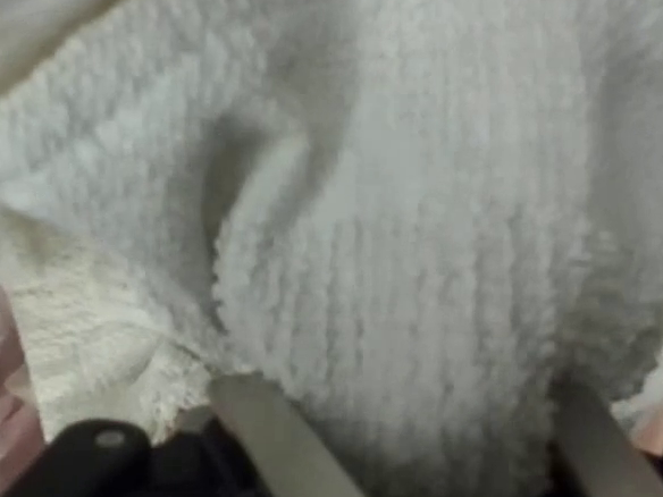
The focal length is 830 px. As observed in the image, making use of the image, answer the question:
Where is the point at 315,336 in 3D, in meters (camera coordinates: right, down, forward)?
(-0.003, 0.013, 0.122)

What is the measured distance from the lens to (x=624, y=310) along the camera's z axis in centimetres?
13.0

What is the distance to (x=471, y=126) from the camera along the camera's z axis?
12.9cm

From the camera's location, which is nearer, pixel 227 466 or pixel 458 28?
pixel 227 466

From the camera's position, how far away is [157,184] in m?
0.131

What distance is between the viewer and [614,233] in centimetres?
12.9

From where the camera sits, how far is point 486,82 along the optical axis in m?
0.130

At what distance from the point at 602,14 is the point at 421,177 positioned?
3.6cm

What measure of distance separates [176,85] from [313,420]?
56 millimetres

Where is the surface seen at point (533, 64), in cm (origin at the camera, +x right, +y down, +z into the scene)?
(2.9, -2.7, 12.9)

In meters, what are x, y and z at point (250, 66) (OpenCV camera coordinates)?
(-0.013, -0.029, 0.132)

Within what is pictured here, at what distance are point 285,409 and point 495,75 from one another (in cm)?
5.9

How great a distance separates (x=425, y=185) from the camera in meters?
0.127

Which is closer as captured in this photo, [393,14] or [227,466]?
[227,466]

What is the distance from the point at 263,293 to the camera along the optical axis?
0.412 ft

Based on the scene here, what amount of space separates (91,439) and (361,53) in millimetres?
72

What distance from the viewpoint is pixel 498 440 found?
12.0cm

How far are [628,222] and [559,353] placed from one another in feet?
0.075

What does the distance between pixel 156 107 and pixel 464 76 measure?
48 millimetres

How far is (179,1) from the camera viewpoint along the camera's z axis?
0.128m
